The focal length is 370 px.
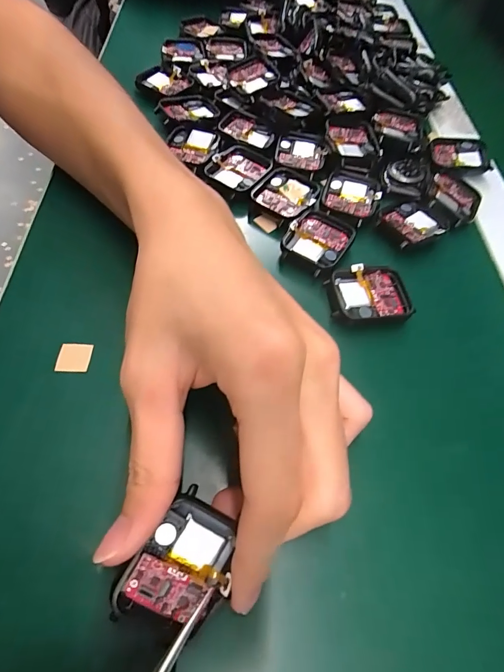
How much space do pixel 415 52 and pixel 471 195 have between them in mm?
213

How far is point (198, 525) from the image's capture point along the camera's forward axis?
0.442 feet

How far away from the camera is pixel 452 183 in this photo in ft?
0.869

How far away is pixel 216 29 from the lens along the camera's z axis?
35.8 cm

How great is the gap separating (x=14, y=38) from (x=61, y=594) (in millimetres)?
294

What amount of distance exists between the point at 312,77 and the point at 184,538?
0.344 meters

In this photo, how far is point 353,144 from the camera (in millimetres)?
271

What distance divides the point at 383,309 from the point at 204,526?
0.474ft

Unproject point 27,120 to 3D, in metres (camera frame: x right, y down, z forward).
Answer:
(-0.141, -0.135, 0.231)

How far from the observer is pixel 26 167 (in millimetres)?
1406

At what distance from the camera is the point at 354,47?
32.9 centimetres

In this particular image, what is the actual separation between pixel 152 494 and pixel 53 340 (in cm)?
10.6

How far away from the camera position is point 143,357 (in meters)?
0.134

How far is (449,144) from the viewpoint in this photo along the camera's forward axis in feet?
0.967

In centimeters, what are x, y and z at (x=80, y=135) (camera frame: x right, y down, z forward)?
(-9.2, -10.7, 19.6)

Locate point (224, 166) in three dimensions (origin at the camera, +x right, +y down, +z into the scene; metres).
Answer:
(-0.020, -0.119, 0.258)

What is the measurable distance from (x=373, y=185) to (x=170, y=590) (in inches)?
10.29

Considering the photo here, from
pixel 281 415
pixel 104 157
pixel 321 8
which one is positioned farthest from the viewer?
pixel 321 8

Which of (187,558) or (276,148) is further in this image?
(276,148)

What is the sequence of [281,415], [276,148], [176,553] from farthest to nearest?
1. [276,148]
2. [176,553]
3. [281,415]

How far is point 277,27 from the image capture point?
348 millimetres

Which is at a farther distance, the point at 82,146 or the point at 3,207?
the point at 3,207
